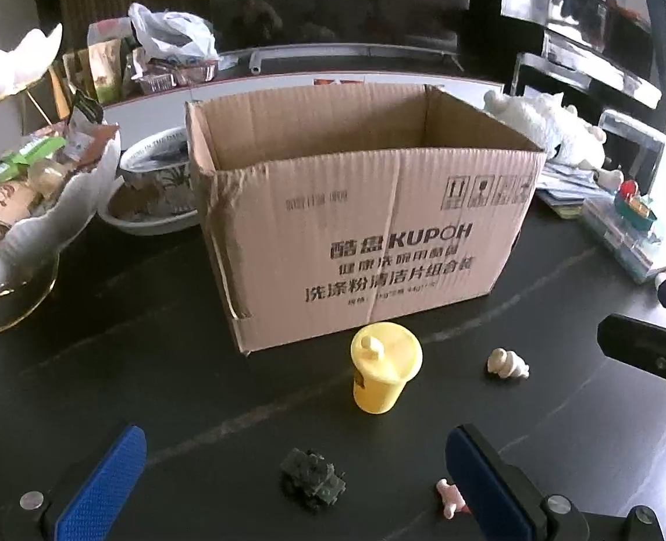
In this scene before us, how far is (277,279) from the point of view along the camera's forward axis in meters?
0.214

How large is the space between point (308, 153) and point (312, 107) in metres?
0.041

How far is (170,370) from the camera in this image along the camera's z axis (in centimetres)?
24.5

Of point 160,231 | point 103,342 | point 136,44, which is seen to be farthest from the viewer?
point 136,44

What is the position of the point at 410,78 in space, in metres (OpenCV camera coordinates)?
(0.322, -0.774, 1.275)

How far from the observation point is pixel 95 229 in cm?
38.9

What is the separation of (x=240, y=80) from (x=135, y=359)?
1.194 m

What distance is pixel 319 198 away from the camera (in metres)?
0.184

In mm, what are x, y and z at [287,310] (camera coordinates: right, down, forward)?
(-31, 27, 237)

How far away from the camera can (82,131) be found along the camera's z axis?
0.306 meters

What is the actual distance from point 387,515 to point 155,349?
0.699ft

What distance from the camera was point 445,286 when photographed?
28.0 centimetres

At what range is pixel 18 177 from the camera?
246 mm

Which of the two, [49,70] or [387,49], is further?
[387,49]

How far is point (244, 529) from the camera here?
165 mm

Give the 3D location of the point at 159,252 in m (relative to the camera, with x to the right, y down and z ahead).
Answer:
(-0.183, -0.023, 0.350)

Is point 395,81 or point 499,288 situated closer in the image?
point 499,288

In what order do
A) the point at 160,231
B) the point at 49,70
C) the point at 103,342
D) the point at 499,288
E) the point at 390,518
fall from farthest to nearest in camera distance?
the point at 49,70 > the point at 160,231 > the point at 499,288 > the point at 103,342 > the point at 390,518

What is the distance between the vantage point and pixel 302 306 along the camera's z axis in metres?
0.239

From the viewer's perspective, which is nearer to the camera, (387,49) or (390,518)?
(390,518)

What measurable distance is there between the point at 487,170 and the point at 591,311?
0.754ft

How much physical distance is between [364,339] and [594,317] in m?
0.277

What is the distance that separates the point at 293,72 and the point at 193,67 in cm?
36.8
